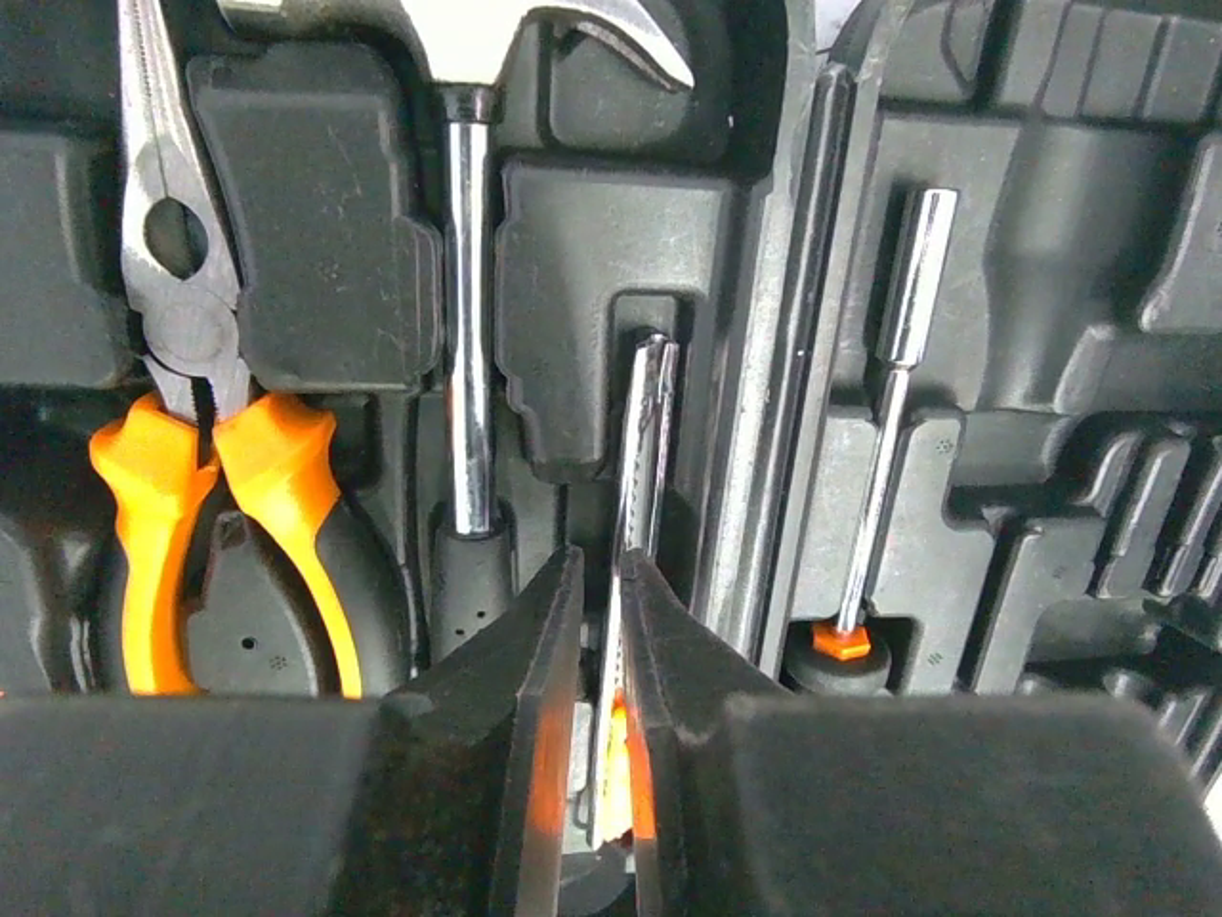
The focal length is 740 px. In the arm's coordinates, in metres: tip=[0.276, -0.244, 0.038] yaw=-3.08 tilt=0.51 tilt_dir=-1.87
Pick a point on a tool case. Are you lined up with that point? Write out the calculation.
Tool case: pixel (718, 214)
Going straight down, the gripper lands at: (582, 520)
Offset right in the picture ≈ 0.021 m
Offset up in the picture ≈ 0.066 m
Picture right, in the arm's axes = (cos(yaw), sin(yaw)) = (cos(-3.08), sin(-3.08)) = (-0.998, -0.062)
Picture up, in the arm's axes = (-sin(yaw), cos(yaw)) = (0.062, -0.998)
Move = offset right * picture right + offset up * picture up = 0.021 * (-0.998, -0.062) + 0.066 * (0.062, -0.998) = (-0.017, -0.067) m
Target = tip + move = (0.276, -0.244) + (-0.017, -0.067) = (0.259, -0.311) m
Length of the move = sqrt((-0.017)^2 + (-0.067)^2) = 0.069 m
Lined up (within 0.02 m)? 0.069 >= 0.02, so no
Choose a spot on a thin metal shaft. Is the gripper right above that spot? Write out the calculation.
Thin metal shaft: pixel (468, 142)
Going straight down, the gripper lands at: (582, 520)
Offset right in the picture ≈ -0.020 m
Offset up in the picture ≈ 0.076 m
Picture right, in the arm's axes = (cos(yaw), sin(yaw)) = (cos(-3.08), sin(-3.08)) = (-0.998, -0.062)
Picture up, in the arm's axes = (-sin(yaw), cos(yaw)) = (0.062, -0.998)
Move = offset right * picture right + offset up * picture up = -0.020 * (-0.998, -0.062) + 0.076 * (0.062, -0.998) = (0.025, -0.075) m
Target = tip + move = (0.276, -0.244) + (0.025, -0.075) = (0.301, -0.319) m
Length of the move = sqrt(0.025^2 + (-0.075)^2) = 0.079 m
Lined up (within 0.02 m)? 0.079 >= 0.02, so no
